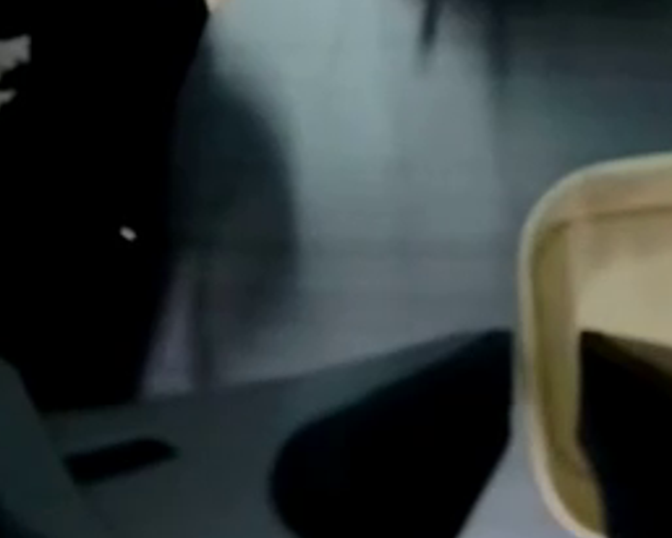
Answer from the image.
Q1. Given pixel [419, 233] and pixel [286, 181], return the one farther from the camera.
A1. Pixel [286, 181]

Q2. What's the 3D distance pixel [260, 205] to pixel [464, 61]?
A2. 0.124 metres

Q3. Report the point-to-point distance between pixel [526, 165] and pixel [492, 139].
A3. 0.021 metres

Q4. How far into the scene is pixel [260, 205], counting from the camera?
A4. 0.208 metres

